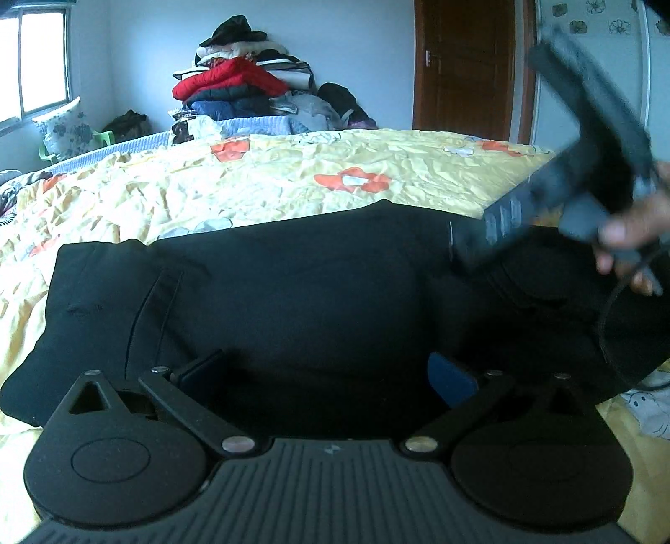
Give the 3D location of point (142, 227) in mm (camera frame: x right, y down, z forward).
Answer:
(-198, -55, 280)

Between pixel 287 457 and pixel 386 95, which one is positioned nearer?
pixel 287 457

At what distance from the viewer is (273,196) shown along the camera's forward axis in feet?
1.07

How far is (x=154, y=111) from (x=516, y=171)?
270.5cm

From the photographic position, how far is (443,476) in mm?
49

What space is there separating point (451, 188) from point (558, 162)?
22.9cm

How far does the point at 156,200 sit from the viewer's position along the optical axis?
13.33 inches

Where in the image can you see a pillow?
[67, 129]

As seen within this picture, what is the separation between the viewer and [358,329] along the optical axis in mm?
154

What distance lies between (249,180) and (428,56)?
2.23 meters

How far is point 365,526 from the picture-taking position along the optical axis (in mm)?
39

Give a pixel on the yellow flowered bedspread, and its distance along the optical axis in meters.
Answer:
(293, 183), 0.356 meters

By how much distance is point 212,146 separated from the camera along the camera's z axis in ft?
1.90

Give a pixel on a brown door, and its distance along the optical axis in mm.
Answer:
(465,67), 1775 mm

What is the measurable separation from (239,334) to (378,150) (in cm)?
44.1

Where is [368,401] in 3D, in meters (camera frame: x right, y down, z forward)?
(0.016, 0.050, 0.122)

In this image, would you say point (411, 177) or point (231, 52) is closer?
point (411, 177)

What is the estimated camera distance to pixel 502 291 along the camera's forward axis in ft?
0.55

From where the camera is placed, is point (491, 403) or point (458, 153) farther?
point (458, 153)

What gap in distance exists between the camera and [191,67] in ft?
5.68
